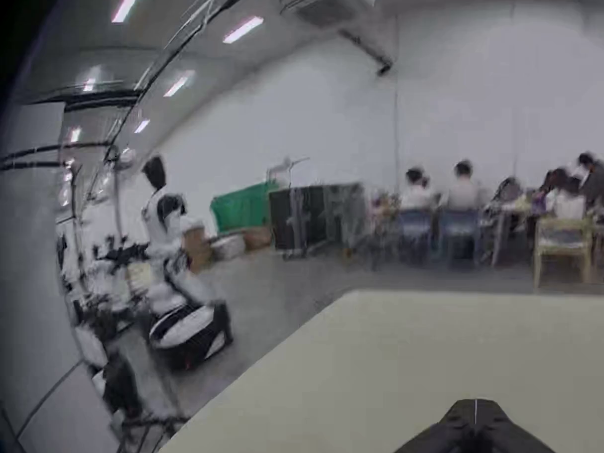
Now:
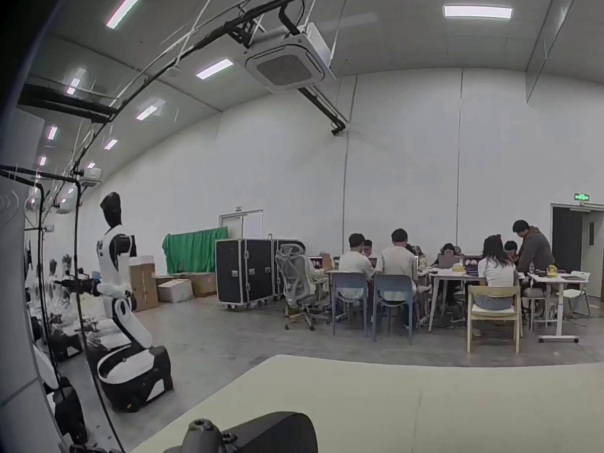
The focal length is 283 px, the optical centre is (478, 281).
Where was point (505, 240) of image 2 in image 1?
[569, 174]
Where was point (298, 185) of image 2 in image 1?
[346, 129]
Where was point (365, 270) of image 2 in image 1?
[430, 204]
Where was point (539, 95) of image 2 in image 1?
[594, 29]
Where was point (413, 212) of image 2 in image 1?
[473, 147]
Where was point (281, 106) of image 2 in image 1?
[320, 54]
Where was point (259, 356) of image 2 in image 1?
[323, 297]
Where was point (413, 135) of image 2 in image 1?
[464, 70]
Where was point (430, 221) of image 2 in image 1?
[491, 155]
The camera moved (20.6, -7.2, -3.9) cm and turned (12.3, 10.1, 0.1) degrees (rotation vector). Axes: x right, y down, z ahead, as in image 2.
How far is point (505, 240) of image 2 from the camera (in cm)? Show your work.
Match in image 1: (569, 174)
Lens distortion: too large to triangulate
Estimated depth ≈ 603.8 cm
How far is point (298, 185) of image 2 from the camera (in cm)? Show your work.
Match in image 1: (346, 129)
Lens distortion: too large to triangulate
Estimated depth ≈ 557.3 cm
